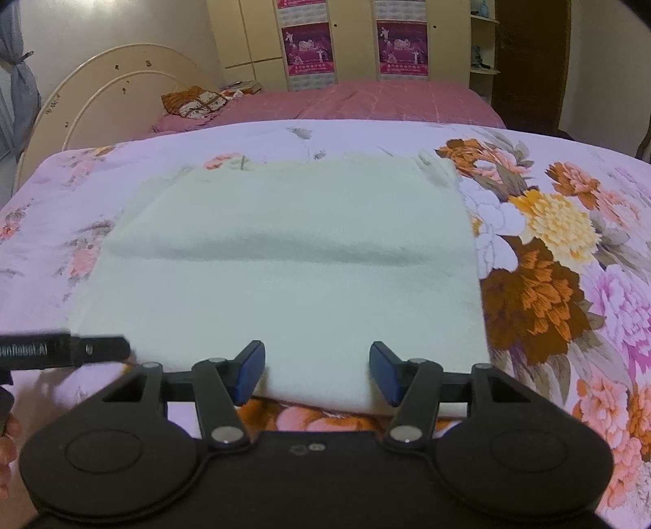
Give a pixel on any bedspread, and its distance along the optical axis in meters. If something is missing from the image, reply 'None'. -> column 569, row 244, 0.228 m
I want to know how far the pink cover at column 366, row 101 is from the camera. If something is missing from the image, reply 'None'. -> 1.338 m
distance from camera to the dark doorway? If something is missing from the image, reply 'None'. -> 1.798 m
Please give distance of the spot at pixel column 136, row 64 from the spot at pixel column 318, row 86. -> 1.512 m
